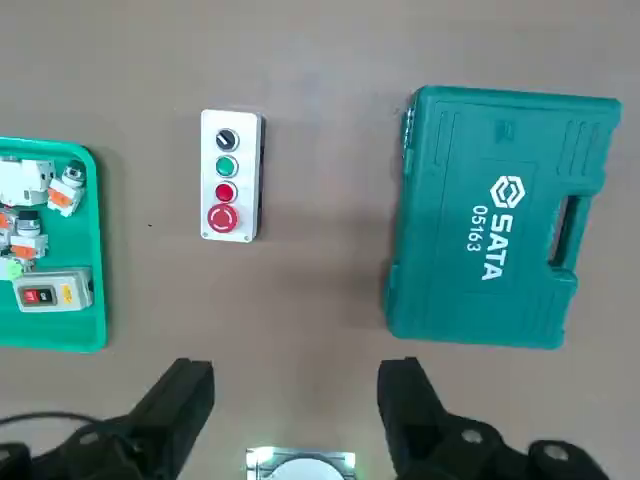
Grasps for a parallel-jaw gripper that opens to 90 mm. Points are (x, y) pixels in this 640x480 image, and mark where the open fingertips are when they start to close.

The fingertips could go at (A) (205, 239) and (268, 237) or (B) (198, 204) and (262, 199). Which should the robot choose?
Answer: B

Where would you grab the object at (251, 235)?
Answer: [[199, 174], [265, 180]]

